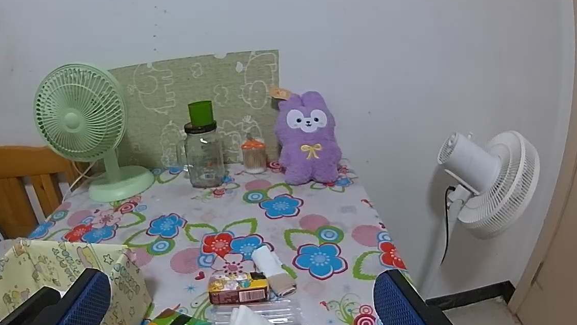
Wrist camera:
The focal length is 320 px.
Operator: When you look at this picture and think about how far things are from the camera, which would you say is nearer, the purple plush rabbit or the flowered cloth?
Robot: the flowered cloth
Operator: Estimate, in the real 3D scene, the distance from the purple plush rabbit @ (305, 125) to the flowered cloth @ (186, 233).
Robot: 345mm
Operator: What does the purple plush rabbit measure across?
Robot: 122mm
